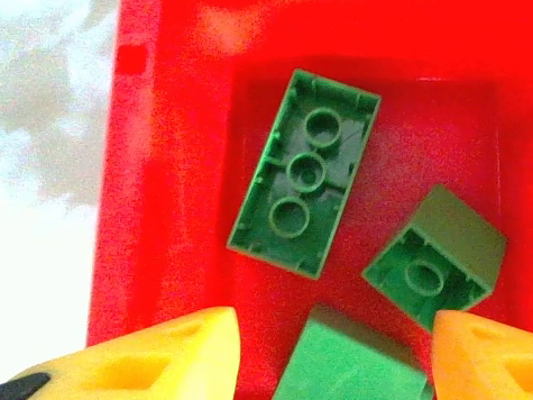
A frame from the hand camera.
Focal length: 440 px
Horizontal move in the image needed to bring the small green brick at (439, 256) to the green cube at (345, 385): left.
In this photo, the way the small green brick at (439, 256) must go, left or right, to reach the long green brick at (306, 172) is left.
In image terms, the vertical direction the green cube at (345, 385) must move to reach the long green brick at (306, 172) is up.
